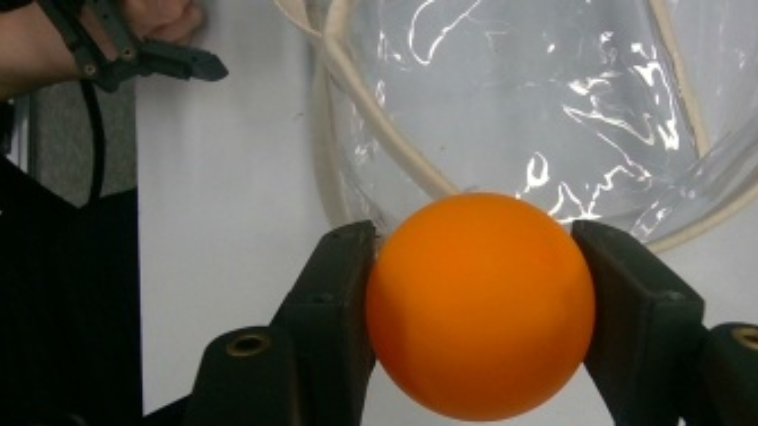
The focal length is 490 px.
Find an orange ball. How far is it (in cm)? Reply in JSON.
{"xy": [480, 320], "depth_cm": 8.5}
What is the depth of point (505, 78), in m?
0.34
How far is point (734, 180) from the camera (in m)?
0.31
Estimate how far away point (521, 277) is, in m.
0.09
